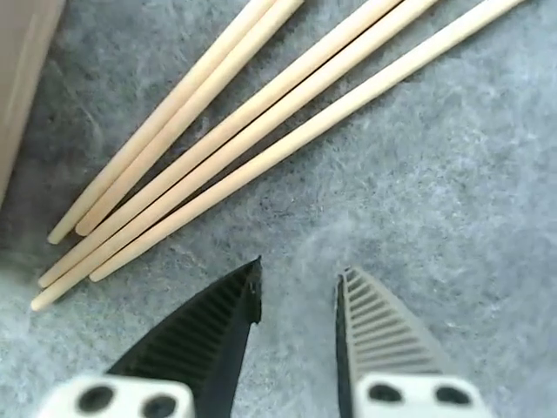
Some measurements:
(1) the camera and pixel <52, 134> less than 10 inches apart?
Solution: yep
(2) Estimate the camera's range to pixel <88, 283>. I need it in inches. Answer in a sentence.
Solution: Pixel <88, 283> has a depth from the camera of 6.2 inches.
(3) How far does the camera sit from the chopsticks near <252, 131>? I need it in inches. Answer in a sentence.
Solution: The chopsticks near <252, 131> sits 4.9 inches from the camera.
(4) Find the distance between pixel <354, 23> and the chopsticks near <252, 131>. I need it in inches. Answer in a sentence.
Solution: The vector from pixel <354, 23> to the chopsticks near <252, 131> has a length of 1.7 inches.
